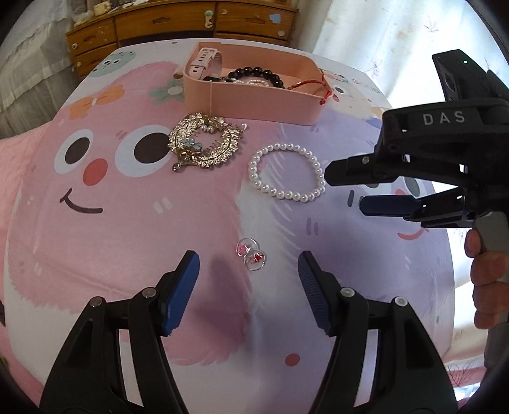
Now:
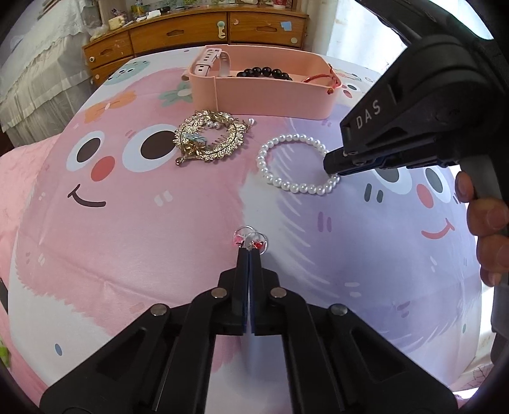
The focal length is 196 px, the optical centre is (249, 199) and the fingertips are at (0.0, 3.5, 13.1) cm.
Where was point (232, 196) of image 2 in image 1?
[229, 203]
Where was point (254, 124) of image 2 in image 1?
[246, 129]
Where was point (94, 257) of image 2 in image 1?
[96, 265]
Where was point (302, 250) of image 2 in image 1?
[293, 252]
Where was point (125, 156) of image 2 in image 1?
[118, 159]
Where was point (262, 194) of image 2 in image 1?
[257, 201]
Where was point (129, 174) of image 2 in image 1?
[125, 179]
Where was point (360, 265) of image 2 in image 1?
[343, 264]
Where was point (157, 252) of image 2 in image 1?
[161, 259]
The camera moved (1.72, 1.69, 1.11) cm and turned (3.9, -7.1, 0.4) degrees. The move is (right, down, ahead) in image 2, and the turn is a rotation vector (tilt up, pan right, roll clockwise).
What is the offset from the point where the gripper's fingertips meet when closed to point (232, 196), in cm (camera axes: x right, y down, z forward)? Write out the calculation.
Match in image 1: (229, 203)
Lens distortion: small
With the camera's turn undone = (229, 203) rotated by (-3.9, 7.1, -0.4) degrees = (253, 216)
Parallax in x = 253 - 232 = 21 px
Pixels from centre = 253 - 249 = 4 px
Depth = (focal length * move right - pixels from centre * move ahead) / parallax = (196 * 1.72 - 4 * 1.11) / 21 = (337.12 - 4.44) / 21 = 332.68 / 21 = 15.8 cm
Right of the camera = (x - centre x) * depth / focal length = (232 - 249) * 15.8 / 196 = -1.4 cm
Down from the camera = (y - centre y) * depth / focal length = (196 - 199) * 15.8 / 196 = -0.2 cm
From the fingertips = (right, down, depth) - fingertips = (-1.4, -0.2, 15.8) - (0.0, 3.5, 13.1) = (-1.4, -3.7, 2.7) cm
Between the fingers? no
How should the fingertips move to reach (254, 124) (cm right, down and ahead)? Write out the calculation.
Match in image 1: (246, 129)
Lens distortion: small
With the camera's turn undone = (246, 129) rotated by (-3.9, 7.1, -0.4) degrees = (270, 143)
Parallax in y = 143 - 124 = 19 px
Pixels from centre = 143 - 199 = -56 px
Depth = (focal length * move down - pixels from centre * move ahead) / parallax = (196 * 1.69 - (-56) * 1.11) / 19 = (331.24 - (-62.16)) / 19 = 393.4 / 19 = 20.7 cm
Right of the camera ≈ 0.5 cm
Down from the camera ≈ -8.4 cm
From the fingertips = (right, down, depth) - fingertips = (0.5, -8.4, 20.7) - (0.0, 3.5, 13.1) = (0.5, -11.9, 7.6) cm
Between the fingers? no
